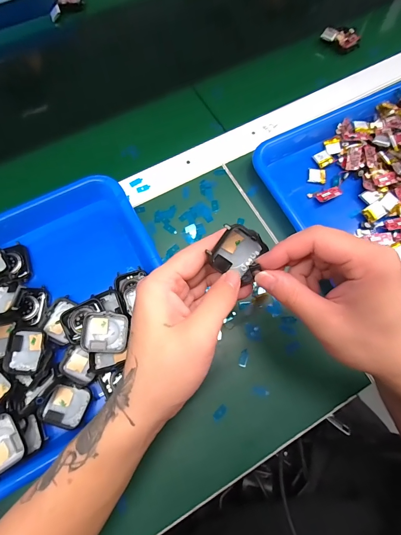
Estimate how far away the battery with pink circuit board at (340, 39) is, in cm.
45.0
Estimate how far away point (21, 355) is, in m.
0.280
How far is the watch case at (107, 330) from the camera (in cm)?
29.0
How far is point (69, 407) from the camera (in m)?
0.275
